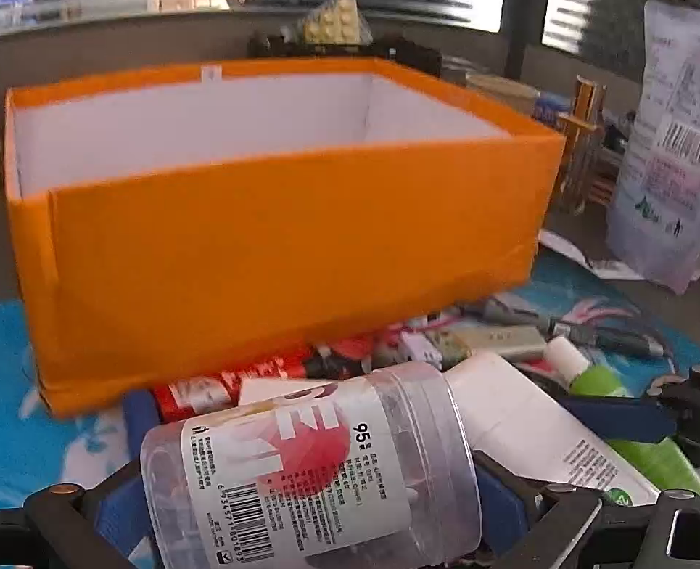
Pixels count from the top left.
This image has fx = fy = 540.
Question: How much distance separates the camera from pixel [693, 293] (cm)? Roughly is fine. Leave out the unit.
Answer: 38

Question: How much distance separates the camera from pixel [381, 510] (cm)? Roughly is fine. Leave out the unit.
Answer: 11

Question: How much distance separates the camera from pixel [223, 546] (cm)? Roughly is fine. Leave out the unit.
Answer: 10

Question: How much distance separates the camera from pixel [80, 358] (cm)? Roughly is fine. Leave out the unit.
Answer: 19

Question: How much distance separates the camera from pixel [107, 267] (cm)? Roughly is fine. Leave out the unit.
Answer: 18

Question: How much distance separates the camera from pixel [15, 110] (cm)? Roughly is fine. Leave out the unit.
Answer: 28

